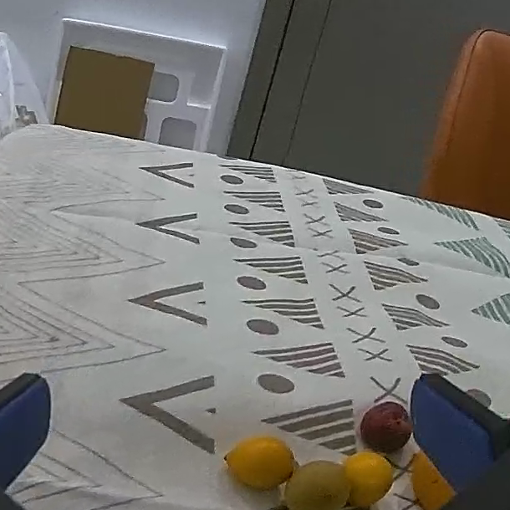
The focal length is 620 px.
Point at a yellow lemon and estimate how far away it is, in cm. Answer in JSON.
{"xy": [260, 462], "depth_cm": 24.8}
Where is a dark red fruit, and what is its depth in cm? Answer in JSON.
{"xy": [385, 428], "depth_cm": 28.1}
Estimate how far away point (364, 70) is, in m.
1.698
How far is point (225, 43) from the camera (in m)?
1.658
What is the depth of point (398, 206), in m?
0.537
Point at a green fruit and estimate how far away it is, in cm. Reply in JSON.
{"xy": [320, 488], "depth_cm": 23.7}
